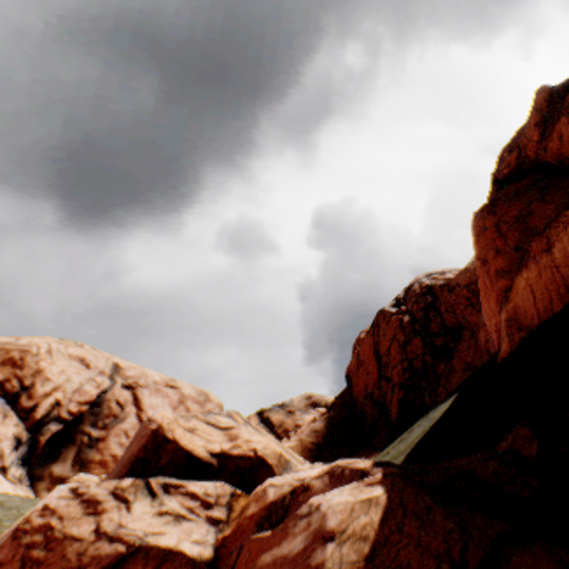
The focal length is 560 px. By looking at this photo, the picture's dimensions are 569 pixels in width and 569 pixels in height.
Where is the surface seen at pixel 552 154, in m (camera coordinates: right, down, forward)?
(10.70, -5.11, 20.44)

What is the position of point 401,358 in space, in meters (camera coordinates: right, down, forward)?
(8.24, 4.73, 38.98)

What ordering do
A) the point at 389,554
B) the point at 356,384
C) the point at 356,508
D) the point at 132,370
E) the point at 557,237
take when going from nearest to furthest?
the point at 389,554
the point at 356,508
the point at 557,237
the point at 356,384
the point at 132,370

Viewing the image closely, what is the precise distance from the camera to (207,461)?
20.4 meters

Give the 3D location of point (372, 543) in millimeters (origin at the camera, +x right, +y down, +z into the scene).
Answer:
(1757, 4661, 11387)

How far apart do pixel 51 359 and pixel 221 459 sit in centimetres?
4597

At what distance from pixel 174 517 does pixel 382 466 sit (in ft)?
20.7

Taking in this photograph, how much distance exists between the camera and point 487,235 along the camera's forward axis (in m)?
22.0

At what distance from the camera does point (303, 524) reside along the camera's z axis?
42.4 ft

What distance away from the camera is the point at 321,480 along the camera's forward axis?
15.3 meters

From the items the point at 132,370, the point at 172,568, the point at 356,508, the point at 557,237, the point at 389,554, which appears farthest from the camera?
the point at 132,370

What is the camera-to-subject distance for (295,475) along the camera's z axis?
55.4 ft

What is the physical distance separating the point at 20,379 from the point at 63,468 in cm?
953

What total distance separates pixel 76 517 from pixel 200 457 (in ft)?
14.1

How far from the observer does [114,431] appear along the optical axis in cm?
6490

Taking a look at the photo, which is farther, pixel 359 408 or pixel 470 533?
pixel 359 408

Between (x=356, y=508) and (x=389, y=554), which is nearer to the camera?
(x=389, y=554)

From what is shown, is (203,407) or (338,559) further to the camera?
(203,407)

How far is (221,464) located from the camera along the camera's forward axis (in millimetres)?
20464

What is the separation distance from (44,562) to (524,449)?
1187 cm

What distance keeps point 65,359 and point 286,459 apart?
155ft

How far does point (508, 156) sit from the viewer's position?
2252cm

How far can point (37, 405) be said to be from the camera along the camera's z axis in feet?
194
